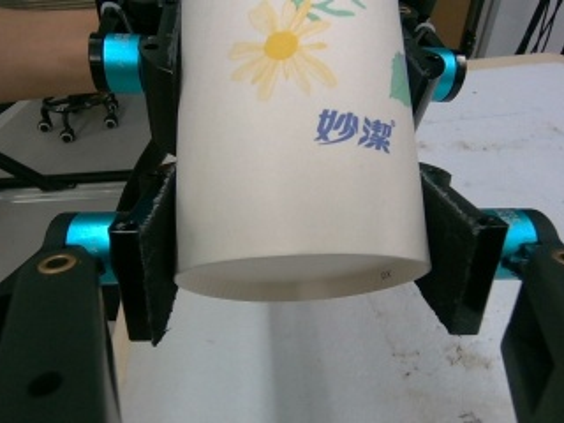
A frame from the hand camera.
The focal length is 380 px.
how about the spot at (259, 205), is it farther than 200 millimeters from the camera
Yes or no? No.
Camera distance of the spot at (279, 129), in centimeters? About 7.6 centimeters.
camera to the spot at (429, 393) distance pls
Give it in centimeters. About 18.7 centimeters.
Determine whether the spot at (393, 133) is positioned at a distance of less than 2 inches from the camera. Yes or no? No.
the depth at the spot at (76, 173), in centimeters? About 148.4 centimeters.
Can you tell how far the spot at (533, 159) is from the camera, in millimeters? About 342 millimeters.
